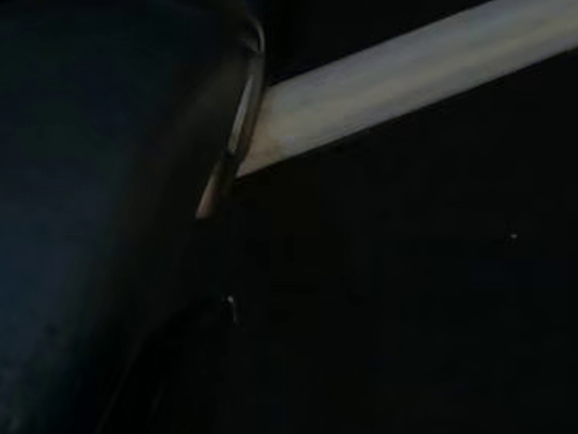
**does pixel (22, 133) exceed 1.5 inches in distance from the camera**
Yes.

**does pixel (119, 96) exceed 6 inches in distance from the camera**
No.

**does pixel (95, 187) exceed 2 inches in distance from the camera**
Yes.

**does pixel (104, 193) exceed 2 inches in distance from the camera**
Yes.

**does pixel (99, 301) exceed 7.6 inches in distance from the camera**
No.

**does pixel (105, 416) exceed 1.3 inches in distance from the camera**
Yes.

